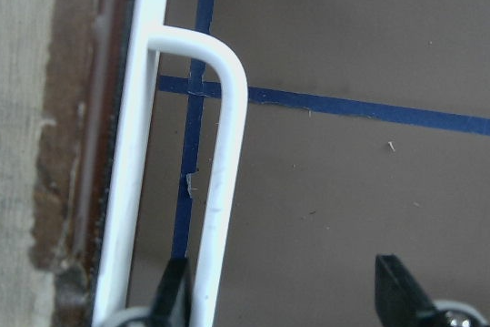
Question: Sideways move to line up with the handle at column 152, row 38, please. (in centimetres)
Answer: 3.9cm to the left

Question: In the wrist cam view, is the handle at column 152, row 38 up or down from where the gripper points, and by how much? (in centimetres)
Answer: 8.5cm up

